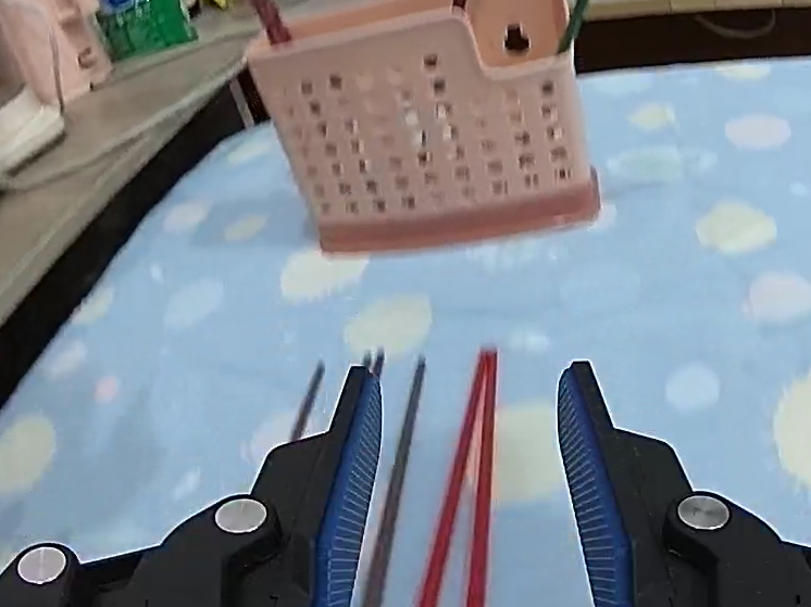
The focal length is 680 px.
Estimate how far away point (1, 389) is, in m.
0.423
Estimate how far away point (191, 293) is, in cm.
44.3
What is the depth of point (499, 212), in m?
0.409
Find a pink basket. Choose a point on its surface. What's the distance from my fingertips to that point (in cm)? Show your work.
Where the fingertips would meet: pixel (474, 407), depth ≈ 12.9 cm
Pink basket: pixel (424, 122), depth ≈ 37.8 cm
Forward = object depth − fingertip depth = 37.8 − 12.9 = 24.9 cm
Right of the fingertips ≈ -2.6 cm
Down from the fingertips ≈ -9.3 cm
Straight-line distance = √(forward² + right² + down²) = √(24.9² + (-2.6)² + (-9.3)²) = 26.7 cm
